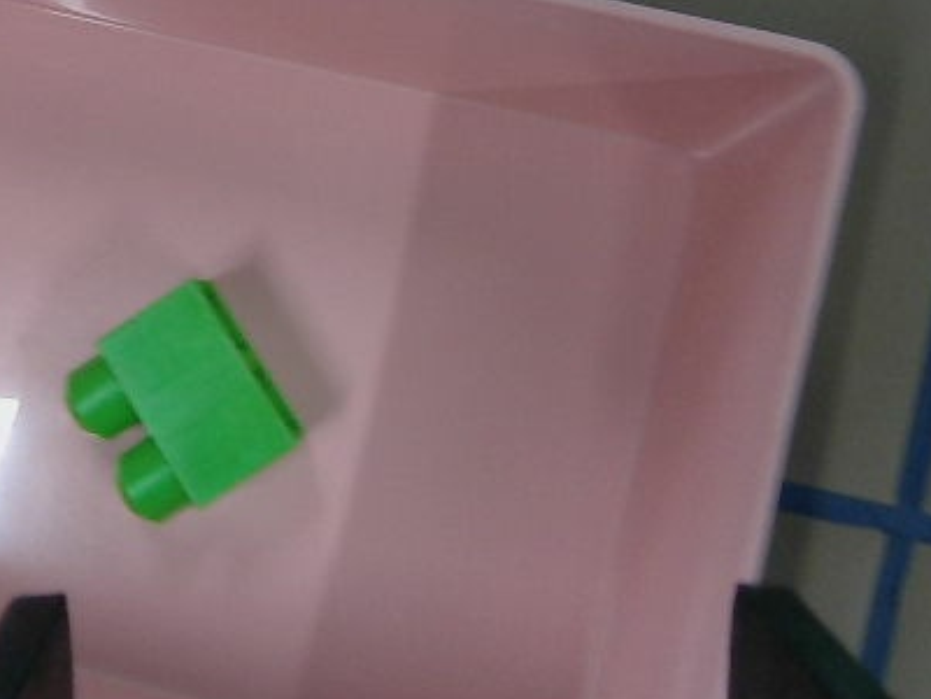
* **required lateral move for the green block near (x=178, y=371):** Left
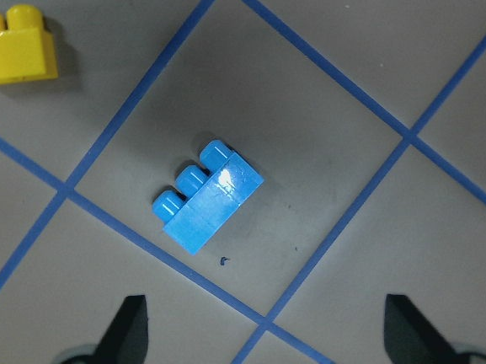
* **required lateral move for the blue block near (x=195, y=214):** Left
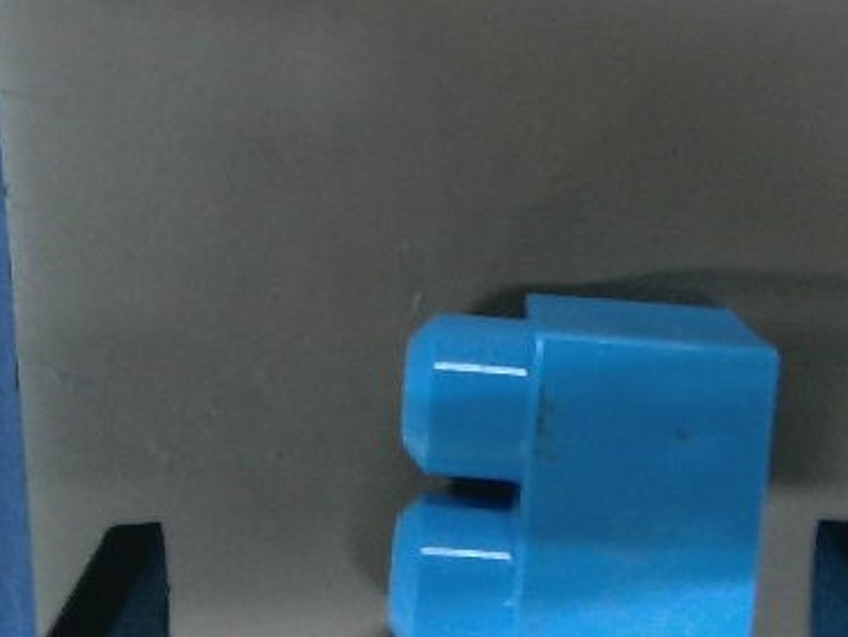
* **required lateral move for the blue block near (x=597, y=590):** Right
